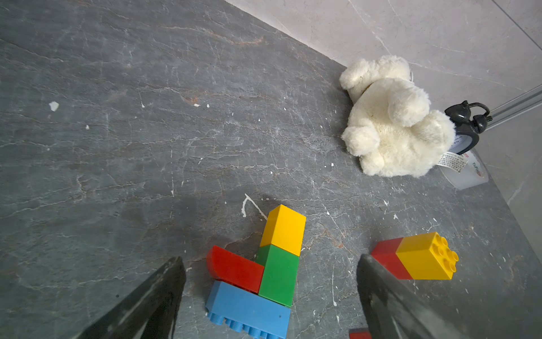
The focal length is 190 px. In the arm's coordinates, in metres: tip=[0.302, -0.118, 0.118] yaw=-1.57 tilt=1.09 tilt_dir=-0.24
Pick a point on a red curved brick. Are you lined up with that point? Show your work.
Red curved brick: at (234, 269)
Spot straight below the gripper: (233, 277)
Offset right in the picture: about 0.000 m
Offset up in the picture: about 0.006 m
Picture right, in the arm's axes = (cos(yaw), sin(yaw)) = (cos(-1.57), sin(-1.57)) = (0.001, -1.000)
Picture up, in the arm's axes = (-sin(yaw), cos(yaw)) = (1.000, 0.001)
Move = offset right * picture right + offset up * picture up = 0.000 * (0.001, -1.000) + 0.006 * (1.000, 0.001) = (0.006, 0.000) m
New position = tip + move = (0.302, -0.118) + (0.006, 0.000) = (0.308, -0.118) m
Distance to move = sqrt(0.006^2 + 0.000^2) = 0.006 m
Lined up (within 0.02 m)? 0.006 < 0.02, so yes
